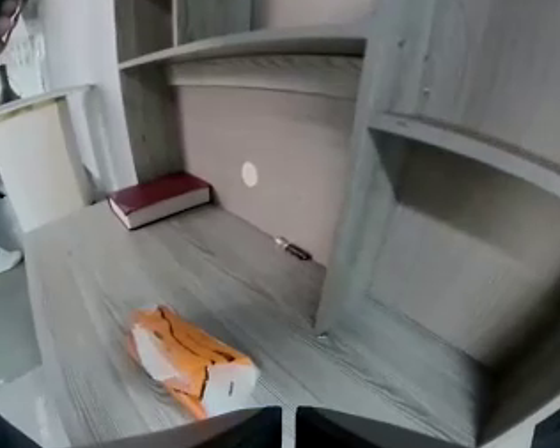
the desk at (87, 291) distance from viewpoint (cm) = 39.5
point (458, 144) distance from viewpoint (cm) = 16.2
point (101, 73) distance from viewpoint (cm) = 105.7
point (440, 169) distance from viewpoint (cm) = 28.8
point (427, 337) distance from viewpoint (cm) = 33.6
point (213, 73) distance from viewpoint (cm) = 50.9
